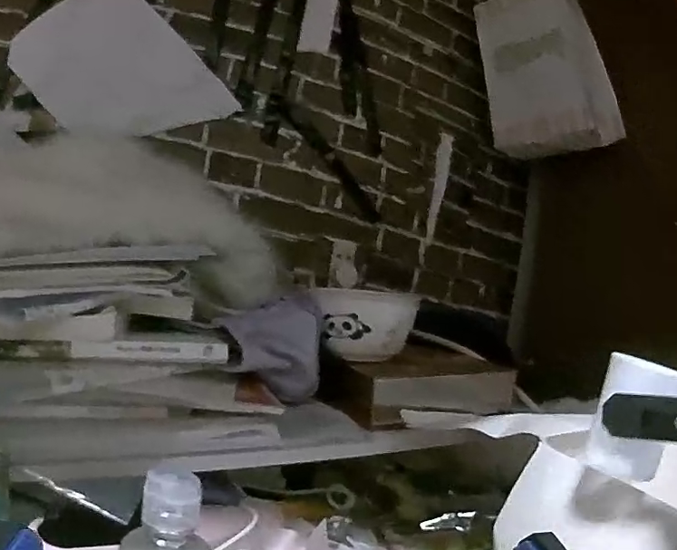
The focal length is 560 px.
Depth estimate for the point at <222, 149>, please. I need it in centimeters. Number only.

73.5

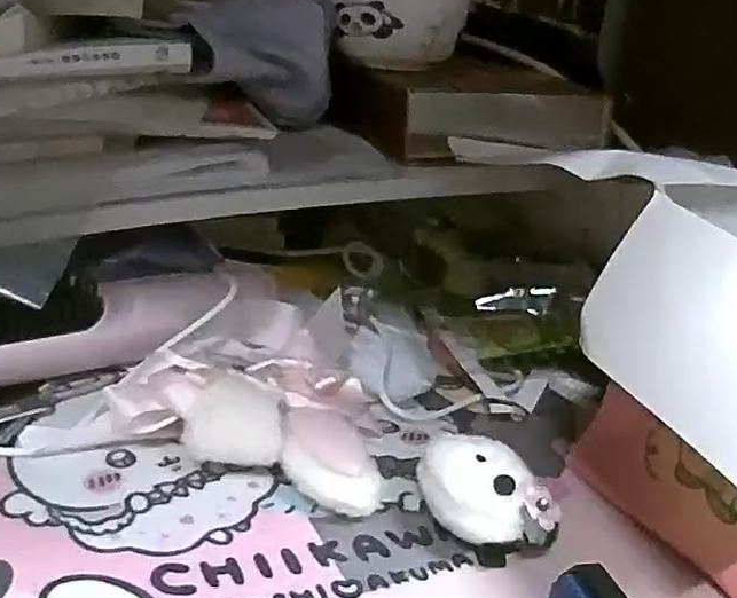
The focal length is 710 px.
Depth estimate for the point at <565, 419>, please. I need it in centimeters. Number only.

36.3

